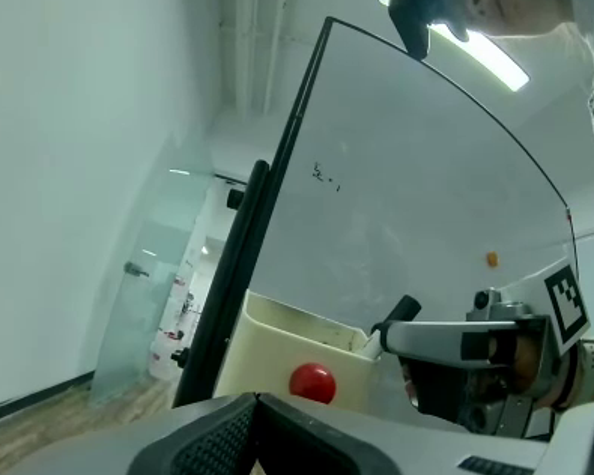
- depth of point [391, 161]
[1] 144.9 cm
[2] 75.0 cm
[3] 38.8 cm
[4] 20.1 cm
- 3
- Using depth, how far is point [215, 218] from point [184, 250]?
[1] 60.4 cm
[2] 107.0 cm
- 1
- Checking: how far is point [215, 218] from my camera right now?
[1] 270.3 cm
[2] 499.2 cm
[3] 146.3 cm
[4] 922.0 cm
- 1
- Estimate depth: point [80, 133].
[1] 92.6 cm
[2] 50.1 cm
[3] 316.3 cm
[4] 171.2 cm
- 1
- Work out how far point [184, 250] is from the camera's viewpoint.
[1] 340.5 cm
[2] 227.9 cm
[3] 152.5 cm
[4] 508.6 cm
- 2
- Does point [104, 385] sit beyond the 60 cm mark from the camera?
[1] Yes
[2] No
- 1
- What is the distance between the camera and point [301, 313]?
[1] 20.9 cm
[2] 39.6 cm
- 1
